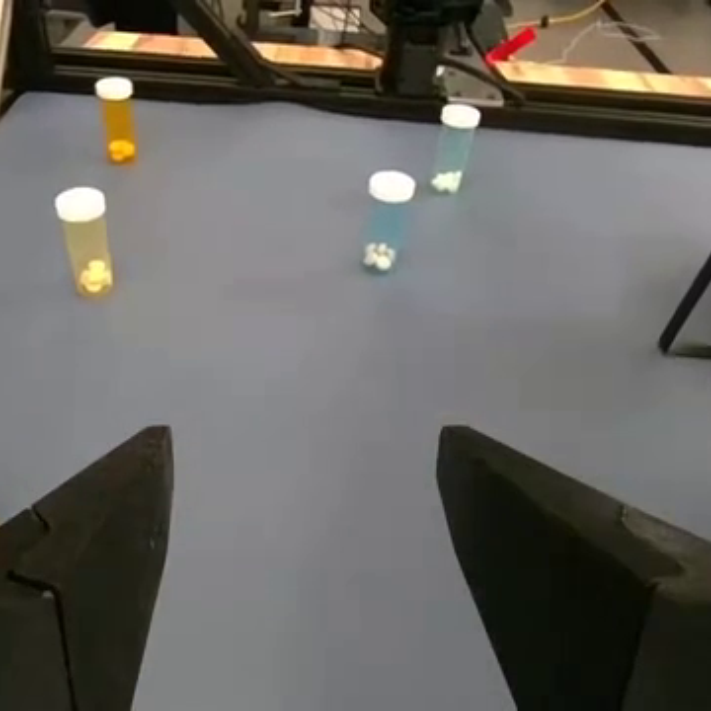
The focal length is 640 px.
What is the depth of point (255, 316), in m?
0.385
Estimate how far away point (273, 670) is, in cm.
23.7
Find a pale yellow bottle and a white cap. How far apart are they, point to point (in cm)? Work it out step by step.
Pale yellow bottle: at (81, 200), depth ≈ 36.4 cm
White cap: at (390, 180), depth ≈ 38.7 cm
Offset in the image plane ≈ 18.1 cm
Depth offset = 38.7 - 36.4 = 2.3 cm
Straight-line distance = √(offset in the image plane² + depth offset²) = √(18.1² + 2.3²) = 18.2 cm
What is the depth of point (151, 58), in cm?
64.5
